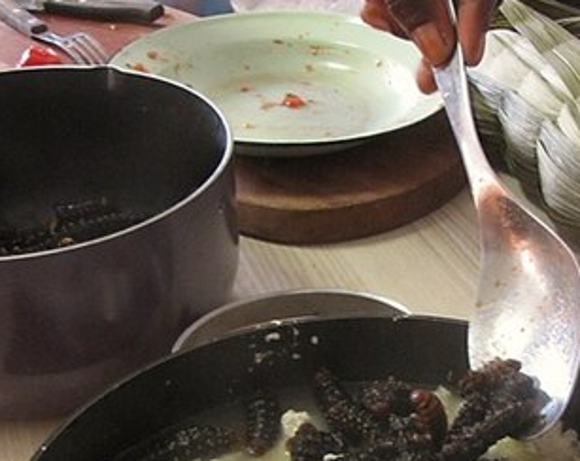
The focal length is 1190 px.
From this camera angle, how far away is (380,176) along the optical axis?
3.33ft

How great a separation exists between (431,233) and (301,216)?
0.38 feet

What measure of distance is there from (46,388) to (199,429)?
105 mm

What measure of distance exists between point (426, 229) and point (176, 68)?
31cm

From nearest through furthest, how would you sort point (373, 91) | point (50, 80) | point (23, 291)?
1. point (23, 291)
2. point (50, 80)
3. point (373, 91)

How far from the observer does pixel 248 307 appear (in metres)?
0.80

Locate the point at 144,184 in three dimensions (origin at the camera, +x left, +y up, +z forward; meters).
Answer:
(0.12, 0.04, 0.95)

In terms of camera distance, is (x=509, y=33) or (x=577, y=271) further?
(x=509, y=33)

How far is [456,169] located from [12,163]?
0.37 metres

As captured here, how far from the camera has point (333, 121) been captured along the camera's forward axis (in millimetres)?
1091

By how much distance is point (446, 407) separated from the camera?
0.75 m

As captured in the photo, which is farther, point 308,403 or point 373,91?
point 373,91

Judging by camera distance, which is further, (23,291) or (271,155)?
(271,155)

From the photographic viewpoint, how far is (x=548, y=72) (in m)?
0.97

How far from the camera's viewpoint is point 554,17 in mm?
1115

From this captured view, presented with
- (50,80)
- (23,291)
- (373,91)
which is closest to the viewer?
(23,291)

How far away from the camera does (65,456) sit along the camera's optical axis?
65 centimetres

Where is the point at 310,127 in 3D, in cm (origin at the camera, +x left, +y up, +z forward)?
(-2, 9, 108)

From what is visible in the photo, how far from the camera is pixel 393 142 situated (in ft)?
3.46

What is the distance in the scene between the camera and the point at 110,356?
756 mm

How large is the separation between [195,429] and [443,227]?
0.36 m

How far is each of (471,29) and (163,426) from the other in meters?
0.38

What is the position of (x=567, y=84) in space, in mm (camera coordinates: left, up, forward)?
(-219, 114, 950)
